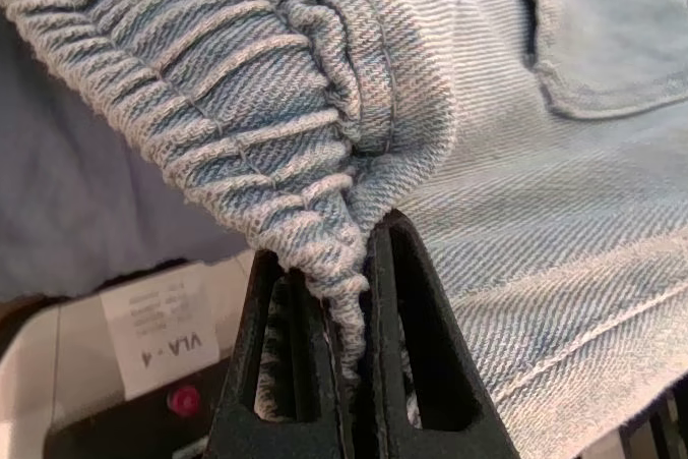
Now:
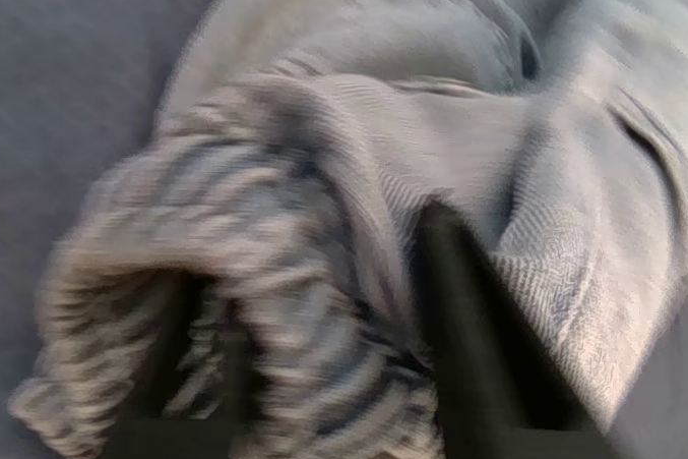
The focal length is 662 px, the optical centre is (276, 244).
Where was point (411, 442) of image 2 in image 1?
out of view
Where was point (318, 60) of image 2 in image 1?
out of view
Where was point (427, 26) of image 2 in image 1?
out of view
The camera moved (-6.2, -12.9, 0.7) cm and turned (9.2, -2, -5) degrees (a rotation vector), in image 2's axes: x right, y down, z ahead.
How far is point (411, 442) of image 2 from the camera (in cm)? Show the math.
Same point in image 1: out of view, so can't triangulate
Estimated depth ≈ 14.0 cm
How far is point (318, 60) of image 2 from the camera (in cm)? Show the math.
Same point in image 1: out of view, so can't triangulate
Estimated depth ≈ 22.9 cm
